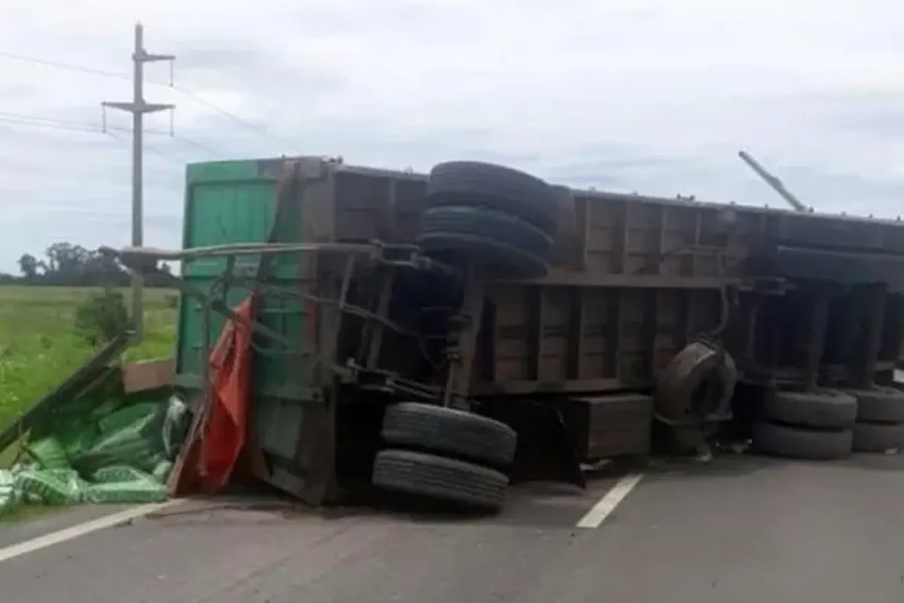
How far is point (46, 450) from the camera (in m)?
10.922
